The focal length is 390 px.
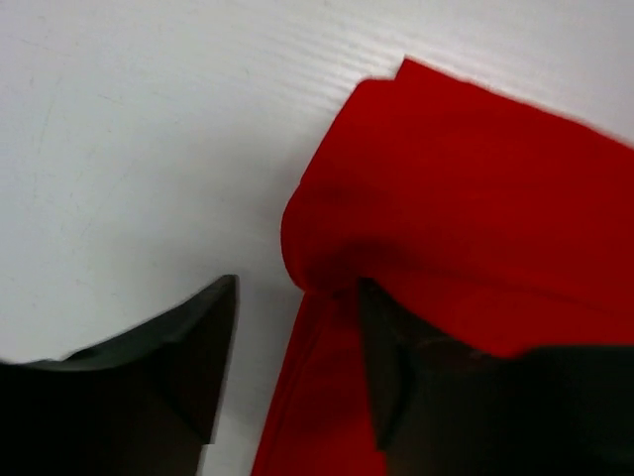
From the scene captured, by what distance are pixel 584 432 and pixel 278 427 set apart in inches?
6.55

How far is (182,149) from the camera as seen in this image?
16.1 centimetres

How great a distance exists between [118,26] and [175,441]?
154 millimetres

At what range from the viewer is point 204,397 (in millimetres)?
109

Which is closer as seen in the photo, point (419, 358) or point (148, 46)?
point (419, 358)

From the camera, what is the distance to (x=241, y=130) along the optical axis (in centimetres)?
15.6

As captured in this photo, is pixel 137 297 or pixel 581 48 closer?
pixel 581 48

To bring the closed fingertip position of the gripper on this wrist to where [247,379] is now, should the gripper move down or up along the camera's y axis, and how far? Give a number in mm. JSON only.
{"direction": "down", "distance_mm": 47}

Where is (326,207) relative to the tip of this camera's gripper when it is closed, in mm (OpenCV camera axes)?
(12, -30, 0)

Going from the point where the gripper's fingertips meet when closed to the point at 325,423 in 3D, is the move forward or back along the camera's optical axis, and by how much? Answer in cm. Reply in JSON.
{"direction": "forward", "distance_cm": 2.0}

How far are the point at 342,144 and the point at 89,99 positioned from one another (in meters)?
0.11

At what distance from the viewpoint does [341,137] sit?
148mm

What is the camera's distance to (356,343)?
16.0cm

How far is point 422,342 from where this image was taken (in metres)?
0.08

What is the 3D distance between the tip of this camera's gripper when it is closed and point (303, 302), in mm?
20

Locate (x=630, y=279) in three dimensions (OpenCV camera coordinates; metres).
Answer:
(0.116, 0.013, 0.139)

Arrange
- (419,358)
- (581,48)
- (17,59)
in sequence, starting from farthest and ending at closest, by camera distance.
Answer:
(17,59) > (581,48) > (419,358)

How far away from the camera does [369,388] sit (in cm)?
12.6

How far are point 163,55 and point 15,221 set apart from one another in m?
0.10

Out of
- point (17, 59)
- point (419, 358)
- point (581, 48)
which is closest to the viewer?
point (419, 358)

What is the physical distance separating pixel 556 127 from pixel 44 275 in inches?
8.89

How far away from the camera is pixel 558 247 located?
140mm

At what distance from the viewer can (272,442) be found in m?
0.18

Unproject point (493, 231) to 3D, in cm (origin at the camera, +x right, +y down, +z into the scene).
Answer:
(6.7, -0.4, 14.1)

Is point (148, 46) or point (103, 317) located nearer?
point (148, 46)

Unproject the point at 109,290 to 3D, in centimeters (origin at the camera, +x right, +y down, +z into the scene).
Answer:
(-9.3, 2.2, 18.0)

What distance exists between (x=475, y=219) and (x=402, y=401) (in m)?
0.09
